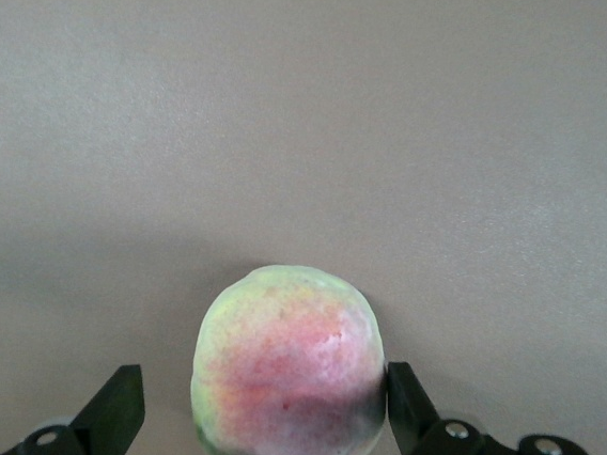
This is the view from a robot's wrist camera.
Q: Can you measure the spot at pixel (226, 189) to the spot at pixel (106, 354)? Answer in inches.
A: about 3.8 inches
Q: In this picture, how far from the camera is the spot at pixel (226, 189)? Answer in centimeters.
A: about 19.5 centimeters
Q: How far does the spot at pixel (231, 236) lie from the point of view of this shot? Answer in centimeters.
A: about 19.4 centimeters
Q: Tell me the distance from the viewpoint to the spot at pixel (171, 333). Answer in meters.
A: about 0.192 meters
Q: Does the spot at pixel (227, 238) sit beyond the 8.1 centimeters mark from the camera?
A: yes
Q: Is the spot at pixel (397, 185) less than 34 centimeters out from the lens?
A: yes
